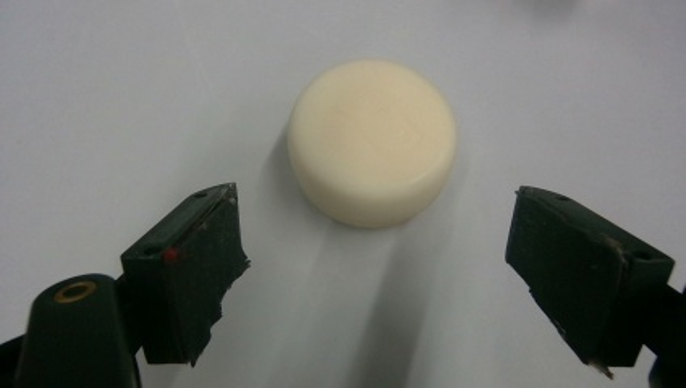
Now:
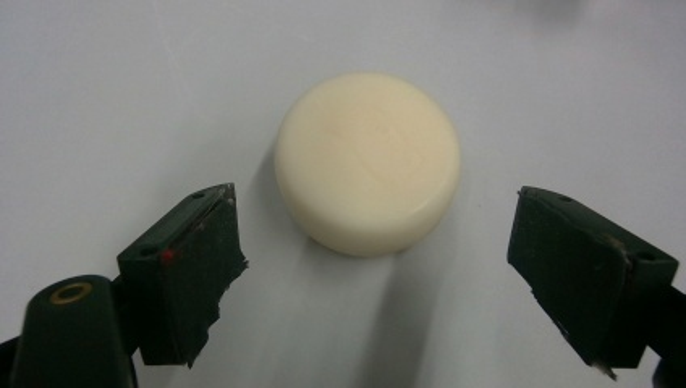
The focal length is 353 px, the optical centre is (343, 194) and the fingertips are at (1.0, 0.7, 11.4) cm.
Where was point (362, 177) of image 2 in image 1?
[366, 151]
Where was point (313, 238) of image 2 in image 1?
[320, 210]
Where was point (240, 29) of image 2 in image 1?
[255, 25]
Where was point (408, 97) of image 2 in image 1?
[409, 82]
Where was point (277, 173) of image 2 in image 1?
[289, 150]
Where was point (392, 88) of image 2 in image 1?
[394, 73]
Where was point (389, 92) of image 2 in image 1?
[391, 77]
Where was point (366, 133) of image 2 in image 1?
[370, 113]
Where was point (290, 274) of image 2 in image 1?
[298, 253]
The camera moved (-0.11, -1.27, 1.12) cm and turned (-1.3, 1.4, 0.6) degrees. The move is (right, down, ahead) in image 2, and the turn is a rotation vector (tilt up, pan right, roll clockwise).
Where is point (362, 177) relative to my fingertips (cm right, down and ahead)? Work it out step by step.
In image 1: (366, 151)
Lens distortion: small
Corrected for the turn = (366, 151) rotated by (1.3, -1.4, -0.6) degrees = (357, 143)
Disparity in y = 143 - 177 = -34 px
Pixels from centre = 143 - 194 = -51 px
Depth = (focal length * move down - pixels from centre * move ahead) / disparity = (353 * (-1.27) - (-51) * 1.12) / (-34) = (-448.31 - (-57.12)) / (-34) = -391.19 / (-34) = 11.5 cm
Right of the camera = (x - centre x) * depth / focal length = (362 - 343) * 11.5 / 353 = 0.6 cm
Down from the camera = (y - centre y) * depth / focal length = (177 - 194) * 11.5 / 353 = -0.6 cm
From the fingertips = (right, down, depth) - fingertips = (0.6, -0.6, 11.5) - (1.0, 0.7, 11.4) = (-0.4, -1.3, 0.1) cm
Would the fingertips close on that exact spot? maybe
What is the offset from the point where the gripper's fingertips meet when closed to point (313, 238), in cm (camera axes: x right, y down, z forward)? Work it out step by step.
In image 1: (320, 210)
Lens distortion: small
Corrected for the turn = (320, 210) rotated by (1.3, -1.4, -0.6) degrees = (311, 202)
Disparity in y = 202 - 238 = -36 px
Pixels from centre = 202 - 194 = 8 px
Depth = (focal length * move down - pixels from centre * move ahead) / disparity = (353 * (-1.27) - 8 * 1.12) / (-36) = (-448.31 - 8.96) / (-36) = -457.27 / (-36) = 12.7 cm
Right of the camera = (x - centre x) * depth / focal length = (313 - 343) * 12.7 / 353 = -1.1 cm
Down from the camera = (y - centre y) * depth / focal length = (238 - 194) * 12.7 / 353 = 1.6 cm
From the fingertips = (right, down, depth) - fingertips = (-1.1, 1.6, 12.7) - (1.0, 0.7, 11.4) = (-2.1, 0.9, 1.3) cm
Would the fingertips close on that exact spot? maybe
